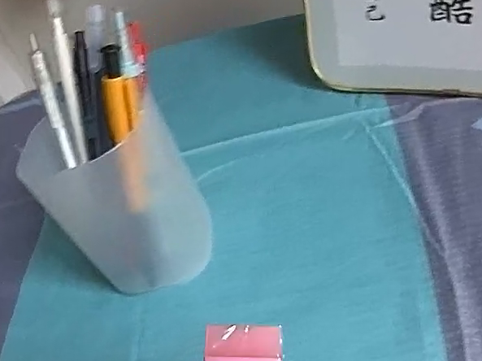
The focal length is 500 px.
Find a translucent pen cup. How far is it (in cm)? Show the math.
Position in the image: (132, 208)
Endpoints: (61, 227), (185, 165)
Size in the image = √((185 - 61)² + (227 - 165)²) = 139 px
Real size ≈ 6.8 cm
Depth = focal length × real size / size in the image = 500 × 6.8 / 139 = 24.5 cm
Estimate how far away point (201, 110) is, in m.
0.37
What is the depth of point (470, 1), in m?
0.25
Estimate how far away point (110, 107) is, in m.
0.20
